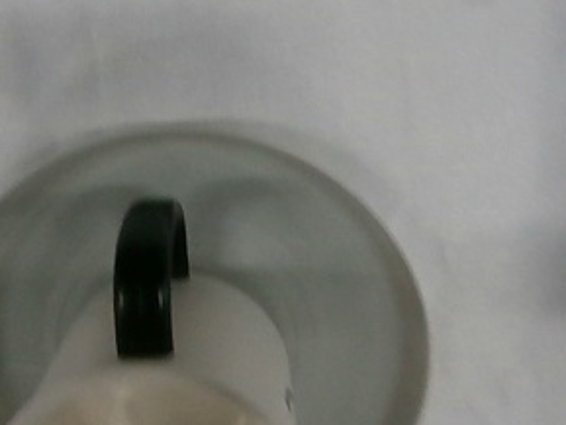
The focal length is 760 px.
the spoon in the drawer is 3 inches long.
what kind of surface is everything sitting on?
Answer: it's all on a plain white surface that looks like cloth.
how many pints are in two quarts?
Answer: four pints
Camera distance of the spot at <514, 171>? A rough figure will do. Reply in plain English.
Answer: 10 in, roughly.
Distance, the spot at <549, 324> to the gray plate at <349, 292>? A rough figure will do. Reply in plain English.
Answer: Approximately 3 in.
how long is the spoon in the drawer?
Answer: the spoon in the drawer is 3 inches long.
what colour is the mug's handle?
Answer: black
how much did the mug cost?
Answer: i can't tell the mug's price from a photo.
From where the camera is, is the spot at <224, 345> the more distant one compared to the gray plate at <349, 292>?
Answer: nope
